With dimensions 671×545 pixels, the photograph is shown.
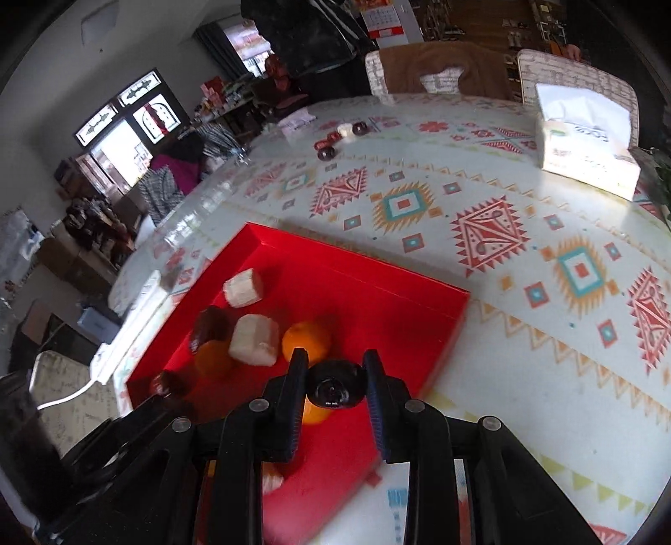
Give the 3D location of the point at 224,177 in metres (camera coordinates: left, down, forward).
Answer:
(0.251, -0.265, 0.530)

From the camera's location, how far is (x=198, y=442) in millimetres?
61

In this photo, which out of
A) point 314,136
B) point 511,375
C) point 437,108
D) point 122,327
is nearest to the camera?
point 511,375

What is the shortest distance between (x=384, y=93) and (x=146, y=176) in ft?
3.114

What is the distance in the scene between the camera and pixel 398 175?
278mm

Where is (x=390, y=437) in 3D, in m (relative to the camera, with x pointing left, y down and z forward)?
(-0.018, 0.045, 0.067)

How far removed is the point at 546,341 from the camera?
124mm

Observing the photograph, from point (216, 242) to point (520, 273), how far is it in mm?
370

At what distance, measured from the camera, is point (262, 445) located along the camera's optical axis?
0.064 metres

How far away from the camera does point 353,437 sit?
0.139 meters

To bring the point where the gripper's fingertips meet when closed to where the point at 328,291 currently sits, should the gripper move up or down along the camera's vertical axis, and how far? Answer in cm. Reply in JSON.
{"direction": "up", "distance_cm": 3.5}

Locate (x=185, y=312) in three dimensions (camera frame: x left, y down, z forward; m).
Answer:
(0.155, 0.024, 0.242)

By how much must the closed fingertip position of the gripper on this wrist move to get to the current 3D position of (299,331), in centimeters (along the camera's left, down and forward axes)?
(2.2, -0.9, 3.6)

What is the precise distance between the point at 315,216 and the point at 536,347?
0.824 feet

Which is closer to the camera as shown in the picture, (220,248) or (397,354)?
(397,354)

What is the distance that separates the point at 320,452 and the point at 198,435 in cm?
10.1

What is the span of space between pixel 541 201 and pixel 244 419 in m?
0.291

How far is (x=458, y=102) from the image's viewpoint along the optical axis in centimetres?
37.4

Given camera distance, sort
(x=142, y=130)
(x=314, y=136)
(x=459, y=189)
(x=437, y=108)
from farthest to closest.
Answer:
(x=142, y=130)
(x=314, y=136)
(x=437, y=108)
(x=459, y=189)

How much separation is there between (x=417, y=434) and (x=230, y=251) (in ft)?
0.830

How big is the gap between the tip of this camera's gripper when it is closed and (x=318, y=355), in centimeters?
3.1

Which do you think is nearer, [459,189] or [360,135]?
[459,189]

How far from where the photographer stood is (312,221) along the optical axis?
28.3 cm

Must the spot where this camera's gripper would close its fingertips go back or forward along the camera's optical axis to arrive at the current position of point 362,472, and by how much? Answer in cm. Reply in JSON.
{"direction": "back", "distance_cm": 2.8}

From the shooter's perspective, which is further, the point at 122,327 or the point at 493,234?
the point at 122,327

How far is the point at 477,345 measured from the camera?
5.71 inches

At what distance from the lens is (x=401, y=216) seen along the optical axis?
236 mm
